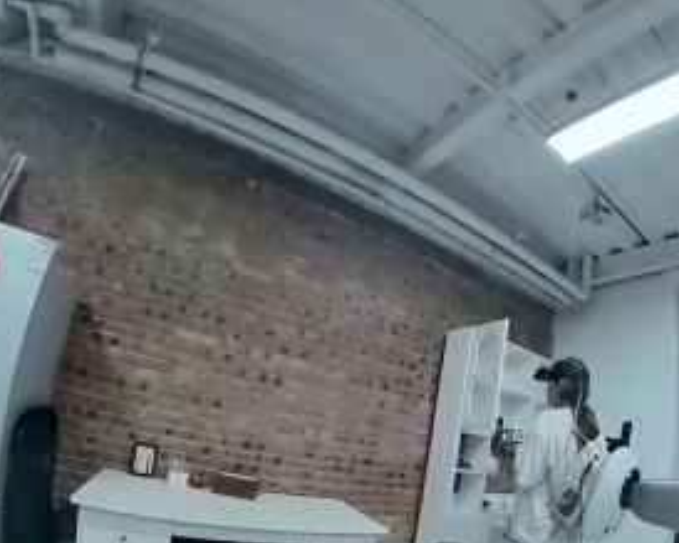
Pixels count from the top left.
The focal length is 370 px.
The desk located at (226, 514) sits 1.22 meters from the camera.
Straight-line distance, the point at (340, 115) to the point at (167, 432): 1.93 meters.
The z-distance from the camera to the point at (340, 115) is 2.26 meters.
